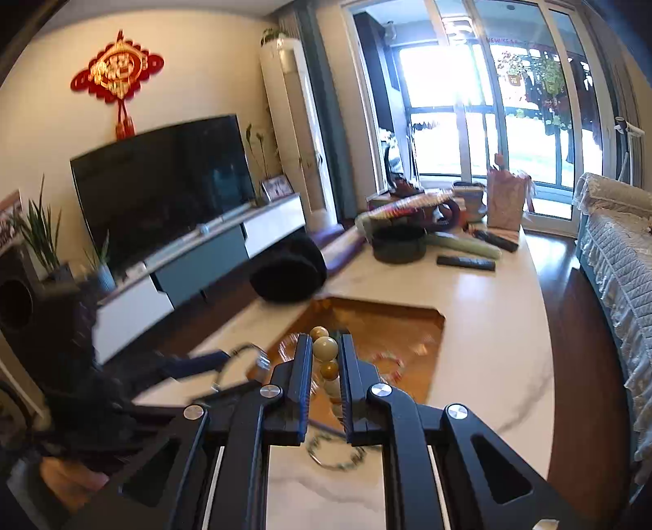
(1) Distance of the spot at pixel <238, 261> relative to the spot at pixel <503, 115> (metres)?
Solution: approximately 2.276 metres
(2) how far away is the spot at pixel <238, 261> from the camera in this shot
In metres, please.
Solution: approximately 1.440 metres
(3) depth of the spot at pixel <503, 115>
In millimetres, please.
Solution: approximately 1359 millimetres
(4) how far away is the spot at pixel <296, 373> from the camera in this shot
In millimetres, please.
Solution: approximately 87 millimetres
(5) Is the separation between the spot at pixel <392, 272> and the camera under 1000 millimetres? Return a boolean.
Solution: true
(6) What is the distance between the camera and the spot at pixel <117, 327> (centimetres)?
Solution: approximately 83.3 centimetres
